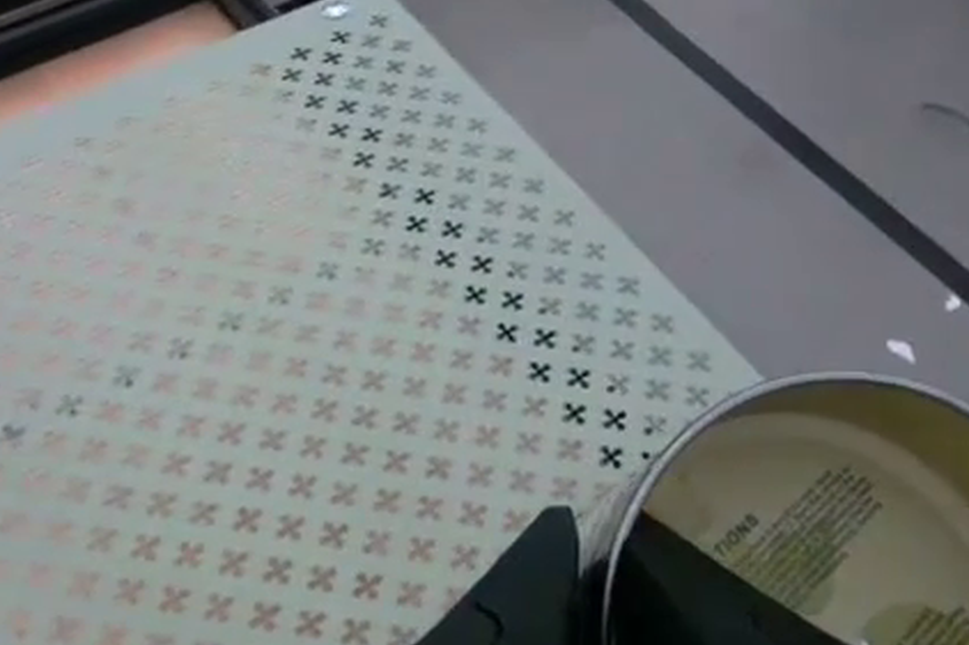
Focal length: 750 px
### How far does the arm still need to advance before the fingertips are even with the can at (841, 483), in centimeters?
1.2 centimeters

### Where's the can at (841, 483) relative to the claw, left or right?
right

